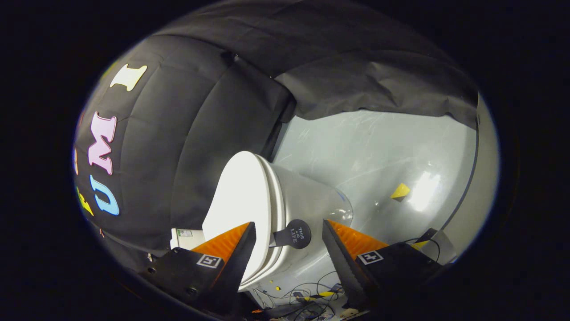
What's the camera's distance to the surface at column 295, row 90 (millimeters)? ~713 mm
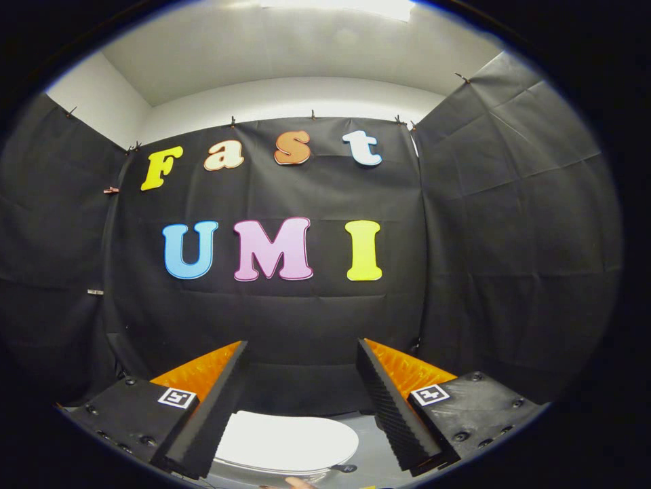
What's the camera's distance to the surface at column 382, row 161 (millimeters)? ~1107 mm
